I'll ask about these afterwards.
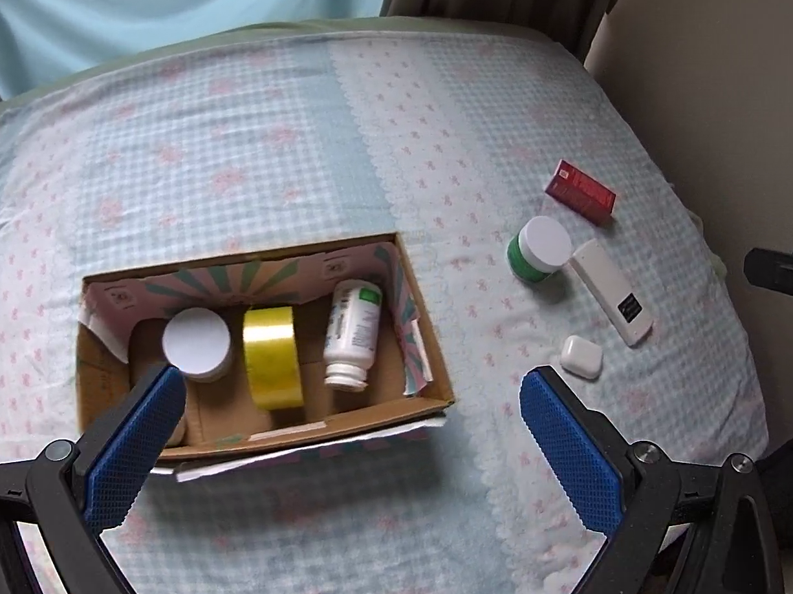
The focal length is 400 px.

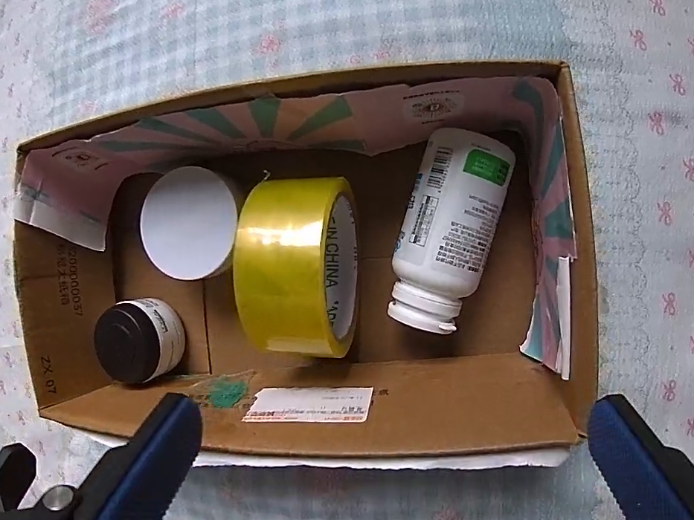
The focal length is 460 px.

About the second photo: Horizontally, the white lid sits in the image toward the left.
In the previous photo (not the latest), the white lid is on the right.
